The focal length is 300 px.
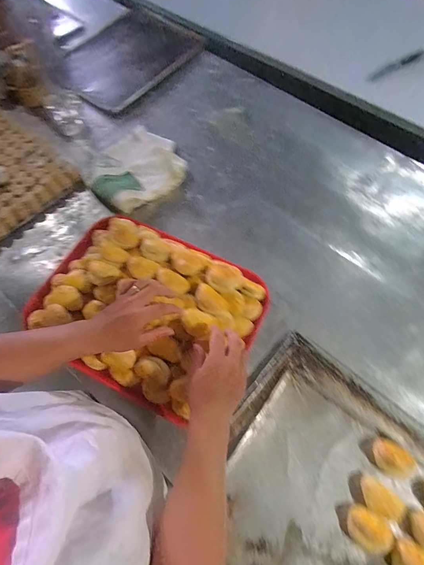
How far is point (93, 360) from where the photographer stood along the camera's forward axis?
0.552 metres

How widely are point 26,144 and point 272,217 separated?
67.0cm

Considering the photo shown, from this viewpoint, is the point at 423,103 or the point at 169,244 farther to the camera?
the point at 423,103

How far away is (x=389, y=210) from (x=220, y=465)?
0.724 meters

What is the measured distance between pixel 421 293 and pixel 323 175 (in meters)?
0.384

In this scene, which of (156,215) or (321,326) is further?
(156,215)

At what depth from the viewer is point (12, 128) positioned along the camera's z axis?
77.9 cm

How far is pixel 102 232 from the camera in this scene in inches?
25.67

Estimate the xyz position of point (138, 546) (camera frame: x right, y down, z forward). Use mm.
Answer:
(-76, 273, 296)

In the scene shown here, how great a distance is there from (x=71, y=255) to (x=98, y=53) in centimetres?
74.8

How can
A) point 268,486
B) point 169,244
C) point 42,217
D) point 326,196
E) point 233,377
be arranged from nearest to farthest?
point 233,377 → point 268,486 → point 169,244 → point 42,217 → point 326,196

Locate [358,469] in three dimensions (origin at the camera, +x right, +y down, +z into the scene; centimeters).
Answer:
(25.1, 32.2, 51.3)

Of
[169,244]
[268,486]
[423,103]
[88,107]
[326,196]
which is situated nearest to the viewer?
[268,486]

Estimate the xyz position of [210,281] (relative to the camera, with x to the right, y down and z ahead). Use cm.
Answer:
(-0.4, -0.1, 57.8)

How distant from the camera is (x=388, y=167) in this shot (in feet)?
2.744

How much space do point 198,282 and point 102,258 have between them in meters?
0.209

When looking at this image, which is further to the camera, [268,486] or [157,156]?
[157,156]

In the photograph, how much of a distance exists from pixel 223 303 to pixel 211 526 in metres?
0.328

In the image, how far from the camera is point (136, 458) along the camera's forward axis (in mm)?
394

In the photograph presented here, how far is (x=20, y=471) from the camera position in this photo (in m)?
0.215

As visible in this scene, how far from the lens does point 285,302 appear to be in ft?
2.187

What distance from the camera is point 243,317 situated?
1.967ft

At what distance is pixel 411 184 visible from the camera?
81.5cm
